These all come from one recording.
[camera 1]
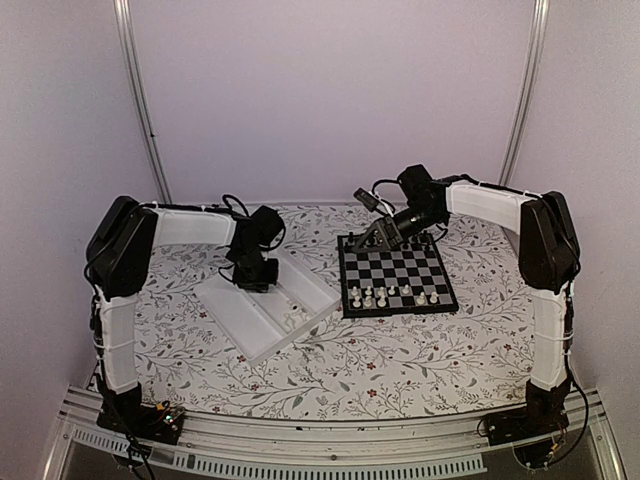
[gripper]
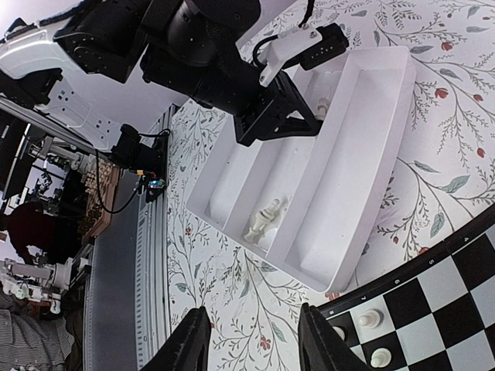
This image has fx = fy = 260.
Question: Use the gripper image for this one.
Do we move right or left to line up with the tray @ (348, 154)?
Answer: Right

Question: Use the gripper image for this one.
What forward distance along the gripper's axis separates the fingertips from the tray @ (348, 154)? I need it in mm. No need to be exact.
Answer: 196 mm

